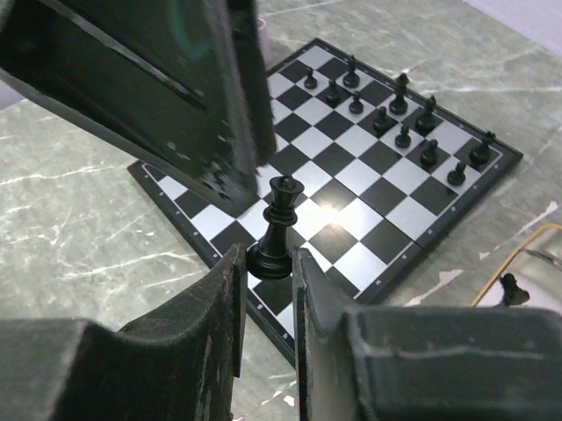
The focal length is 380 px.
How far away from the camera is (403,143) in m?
0.369

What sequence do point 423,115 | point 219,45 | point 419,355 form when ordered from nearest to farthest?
point 419,355 → point 219,45 → point 423,115

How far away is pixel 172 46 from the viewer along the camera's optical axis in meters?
0.105

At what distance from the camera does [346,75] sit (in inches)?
16.65

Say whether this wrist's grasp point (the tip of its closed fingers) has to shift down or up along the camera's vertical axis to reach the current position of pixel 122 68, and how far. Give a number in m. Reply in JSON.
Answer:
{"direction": "up", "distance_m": 0.058}

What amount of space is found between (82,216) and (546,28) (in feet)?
1.847

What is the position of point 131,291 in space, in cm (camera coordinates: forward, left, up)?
(35.4, 13.8, -7.5)

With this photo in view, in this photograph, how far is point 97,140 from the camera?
1.520 feet

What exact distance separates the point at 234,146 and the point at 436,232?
256 mm

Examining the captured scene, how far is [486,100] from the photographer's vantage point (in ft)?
1.344

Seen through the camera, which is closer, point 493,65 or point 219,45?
point 219,45

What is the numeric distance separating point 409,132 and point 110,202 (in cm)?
32.3

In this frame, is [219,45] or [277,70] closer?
[219,45]

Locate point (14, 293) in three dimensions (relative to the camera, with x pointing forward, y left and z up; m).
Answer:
(0.371, 0.259, -0.080)

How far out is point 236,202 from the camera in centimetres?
12.5

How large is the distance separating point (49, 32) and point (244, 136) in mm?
57

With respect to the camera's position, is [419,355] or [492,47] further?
[492,47]

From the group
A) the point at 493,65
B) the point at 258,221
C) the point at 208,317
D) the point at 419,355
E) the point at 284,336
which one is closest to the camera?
the point at 419,355

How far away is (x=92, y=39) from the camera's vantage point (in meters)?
0.103

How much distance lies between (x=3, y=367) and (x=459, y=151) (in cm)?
38.9

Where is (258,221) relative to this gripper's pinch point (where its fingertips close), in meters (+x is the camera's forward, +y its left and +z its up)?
(0.203, 0.017, 0.008)

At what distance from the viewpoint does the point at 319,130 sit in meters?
0.400

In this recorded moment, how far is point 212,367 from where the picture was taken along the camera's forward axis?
0.073 meters

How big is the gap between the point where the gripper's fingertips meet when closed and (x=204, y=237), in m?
0.214

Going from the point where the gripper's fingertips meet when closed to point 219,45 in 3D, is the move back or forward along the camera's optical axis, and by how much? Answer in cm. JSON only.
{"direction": "back", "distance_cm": 4.6}

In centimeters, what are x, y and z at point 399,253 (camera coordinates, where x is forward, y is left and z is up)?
(31.8, -9.9, -3.6)
